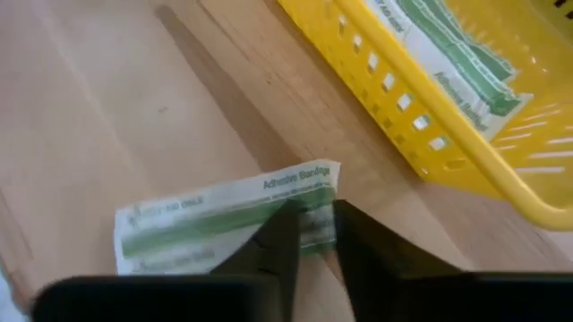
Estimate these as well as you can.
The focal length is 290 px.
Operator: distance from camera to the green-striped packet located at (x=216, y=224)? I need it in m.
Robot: 0.105
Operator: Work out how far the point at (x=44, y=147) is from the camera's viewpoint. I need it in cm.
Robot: 11.2
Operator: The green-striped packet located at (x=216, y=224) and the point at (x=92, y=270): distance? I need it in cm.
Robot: 4.7
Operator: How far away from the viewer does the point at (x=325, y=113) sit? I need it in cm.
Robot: 11.2
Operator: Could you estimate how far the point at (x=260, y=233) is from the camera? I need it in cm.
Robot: 7.6
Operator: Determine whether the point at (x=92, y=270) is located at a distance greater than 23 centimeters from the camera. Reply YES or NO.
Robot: NO.
